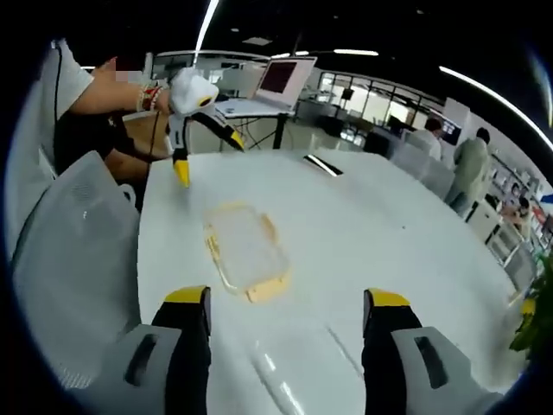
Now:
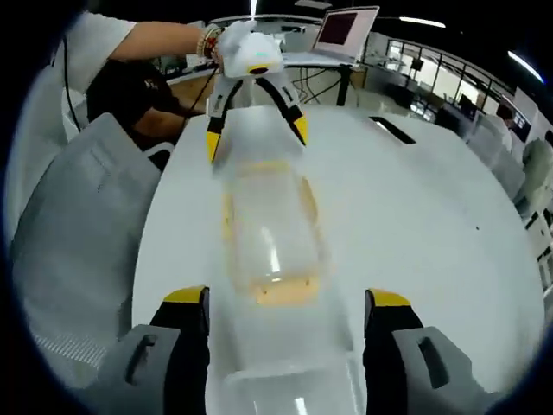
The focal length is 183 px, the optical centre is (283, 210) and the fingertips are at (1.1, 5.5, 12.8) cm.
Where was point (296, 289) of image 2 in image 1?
[272, 285]
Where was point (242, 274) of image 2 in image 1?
[231, 283]
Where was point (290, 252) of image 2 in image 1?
[262, 264]
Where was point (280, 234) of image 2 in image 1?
[252, 253]
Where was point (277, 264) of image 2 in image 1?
[255, 272]
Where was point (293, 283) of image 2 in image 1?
[270, 282]
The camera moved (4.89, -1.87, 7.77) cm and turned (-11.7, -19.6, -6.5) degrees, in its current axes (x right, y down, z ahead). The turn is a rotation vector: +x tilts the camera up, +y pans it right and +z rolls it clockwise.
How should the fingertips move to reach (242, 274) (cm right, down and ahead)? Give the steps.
Same point in image 1: (231, 283)
Lens distortion: too large to triangulate
Depth ≈ 17.6 cm
Right of the camera ≈ -4.2 cm
Down from the camera ≈ 6.5 cm
From the fingertips = (right, down, depth) - fingertips = (-4.2, 6.5, 17.6) - (1.1, 5.5, 12.8) = (-5.3, 1.0, 4.8) cm
Would the fingertips close on that exact spot? no
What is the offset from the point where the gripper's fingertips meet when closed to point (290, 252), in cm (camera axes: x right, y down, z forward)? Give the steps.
Same point in image 1: (262, 264)
Lens distortion: small
Corrected for the turn = (262, 264) rotated by (11.7, 19.6, 6.5) degrees = (321, 226)
Shift in x = 321 - 290 = 31 px
Pixels from centre = 321 - 283 = 38 px
Depth = (focal length × move right - pixels from centre × move ahead) / shift = (183 × 4.89 - 38 × 7.77) / 31 = (894.87 - 295.26) / 31 = 599.61 / 31 = 19.3 cm
Right of the camera ≈ 0.8 cm
Down from the camera ≈ 4.6 cm
From the fingertips = (right, down, depth) - fingertips = (0.8, 4.6, 19.3) - (1.1, 5.5, 12.8) = (-0.3, -0.9, 6.5) cm
Would the fingertips close on that exact spot? no
